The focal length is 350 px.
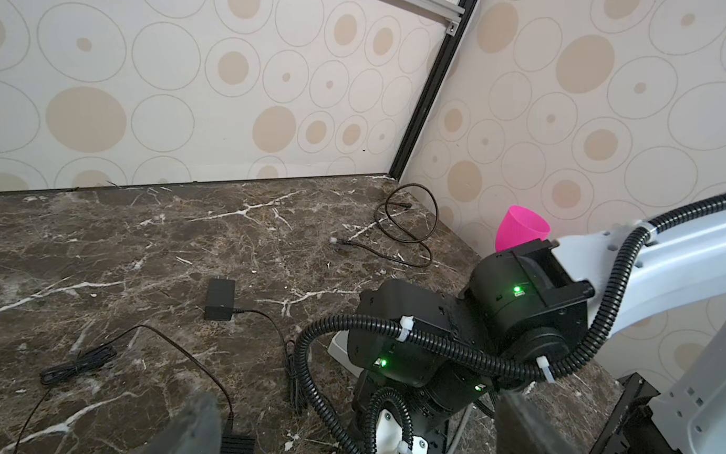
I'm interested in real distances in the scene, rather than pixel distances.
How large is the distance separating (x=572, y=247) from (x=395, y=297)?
140mm

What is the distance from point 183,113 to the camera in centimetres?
64.1

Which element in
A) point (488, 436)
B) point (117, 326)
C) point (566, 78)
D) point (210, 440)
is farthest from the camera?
point (566, 78)

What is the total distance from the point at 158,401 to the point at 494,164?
810 mm

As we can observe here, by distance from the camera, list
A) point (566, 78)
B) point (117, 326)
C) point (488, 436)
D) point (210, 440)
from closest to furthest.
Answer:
point (210, 440) < point (117, 326) < point (488, 436) < point (566, 78)

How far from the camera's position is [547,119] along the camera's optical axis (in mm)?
784

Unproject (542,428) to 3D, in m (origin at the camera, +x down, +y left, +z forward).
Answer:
(0.041, -0.039, 0.079)

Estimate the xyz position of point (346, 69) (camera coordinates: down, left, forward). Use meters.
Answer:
(-0.339, 0.038, 0.798)

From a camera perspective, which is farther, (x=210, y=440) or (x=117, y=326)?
(x=117, y=326)

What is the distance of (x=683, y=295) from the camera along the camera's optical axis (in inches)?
10.39

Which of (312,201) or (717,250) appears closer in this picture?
(717,250)

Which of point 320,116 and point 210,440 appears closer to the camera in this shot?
point 210,440

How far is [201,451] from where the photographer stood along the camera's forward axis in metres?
0.085

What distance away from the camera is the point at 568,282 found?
25.7 cm

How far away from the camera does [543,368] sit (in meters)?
0.249

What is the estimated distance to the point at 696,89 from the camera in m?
0.607

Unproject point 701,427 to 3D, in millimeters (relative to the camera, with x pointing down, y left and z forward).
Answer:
(192, -348, 377)

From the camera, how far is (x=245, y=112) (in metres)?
0.713

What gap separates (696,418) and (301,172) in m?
0.785

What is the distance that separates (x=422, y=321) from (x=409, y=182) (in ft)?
2.818

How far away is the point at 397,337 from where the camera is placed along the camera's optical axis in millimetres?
259

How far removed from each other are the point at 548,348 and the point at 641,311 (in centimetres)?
8.1

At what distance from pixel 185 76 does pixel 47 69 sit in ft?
0.612
